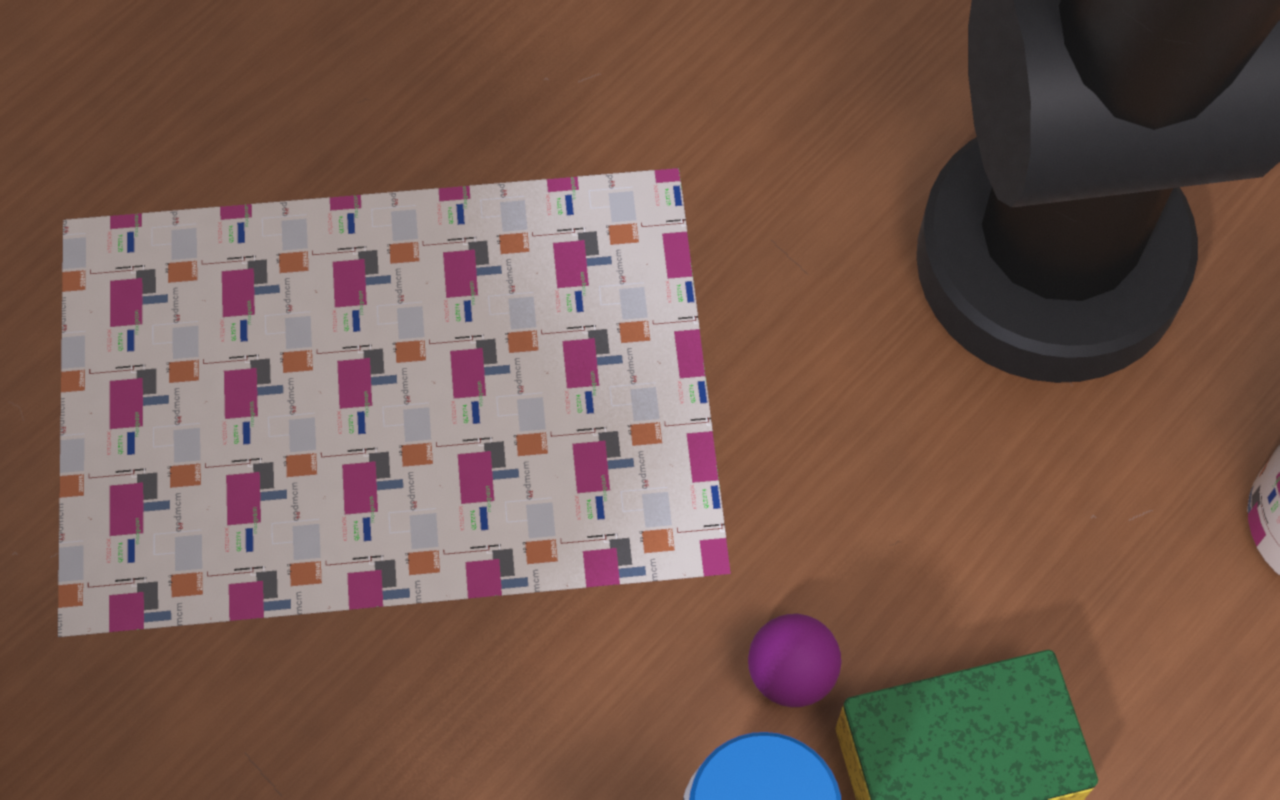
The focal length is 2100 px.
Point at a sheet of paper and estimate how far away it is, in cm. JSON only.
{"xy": [382, 402], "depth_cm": 96.8}
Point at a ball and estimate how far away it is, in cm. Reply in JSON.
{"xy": [794, 660], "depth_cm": 87.8}
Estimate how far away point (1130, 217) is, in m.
0.889
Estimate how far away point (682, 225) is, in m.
1.008
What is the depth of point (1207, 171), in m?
0.835
